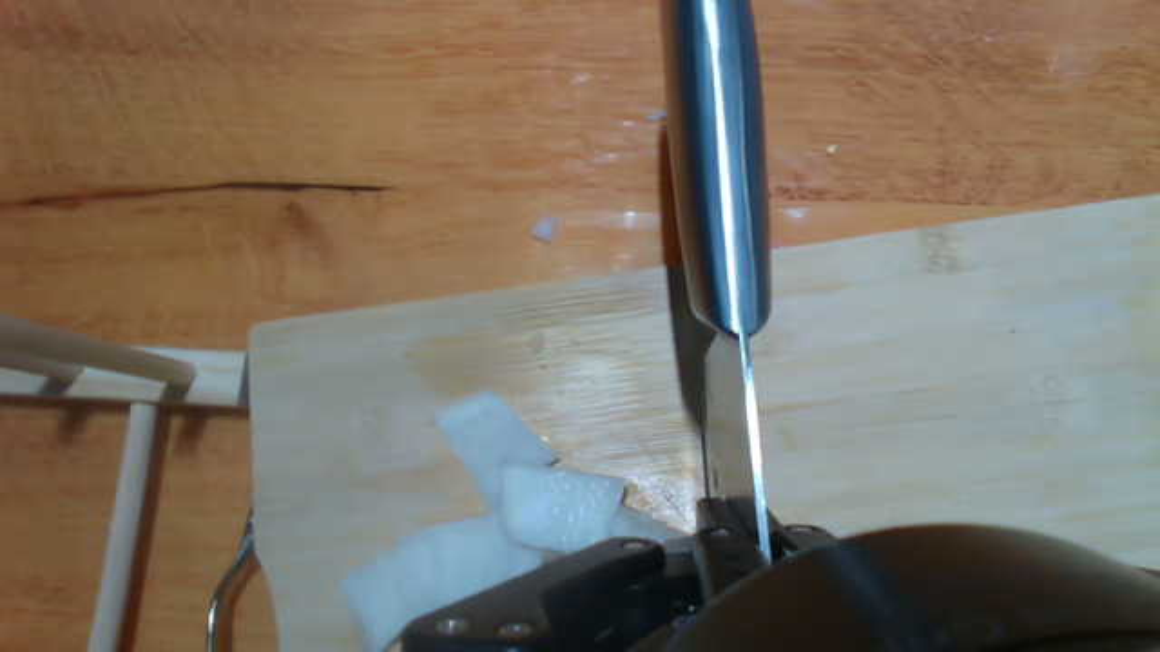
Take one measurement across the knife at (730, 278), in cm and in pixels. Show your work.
True size: about 1.8 cm
Opposite edges: (688, 281), (770, 276)
Apparent size = sqrt((770 - 688)^2 + (281 - 276)^2) = 82 px
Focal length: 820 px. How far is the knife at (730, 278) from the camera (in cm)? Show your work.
Distance = focal length * true size / apparent size = 820 * 1.8 / 82 = 18.0 cm
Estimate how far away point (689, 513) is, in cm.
26.4
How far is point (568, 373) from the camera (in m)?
0.276
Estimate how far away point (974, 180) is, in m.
0.295
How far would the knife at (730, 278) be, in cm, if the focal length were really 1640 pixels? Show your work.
Distance = focal length * true size / apparent size = 1640 * 1.8 / 82 = 36.0 cm
